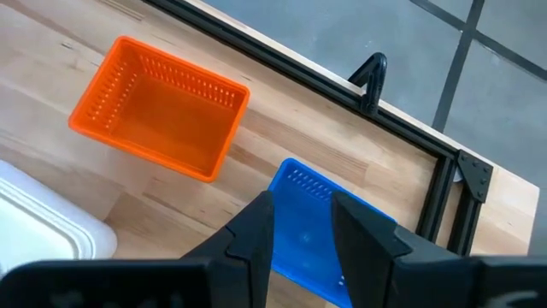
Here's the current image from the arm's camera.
Estimate depth: pixel (378, 243). Give it in millimetres. Digits only.
67
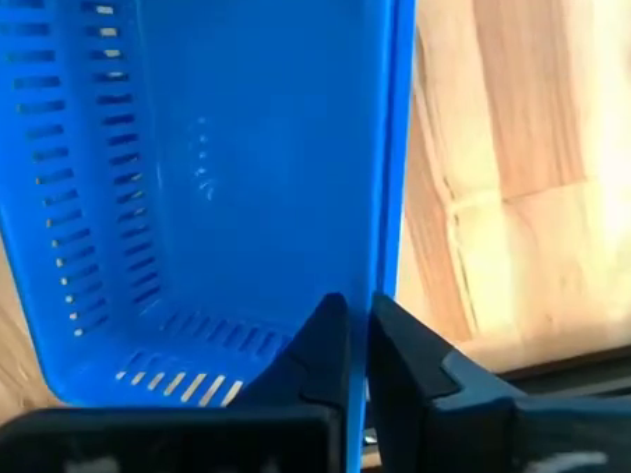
Estimate depth: pixel (497, 398). Give it in millimetres. Digits only.
60
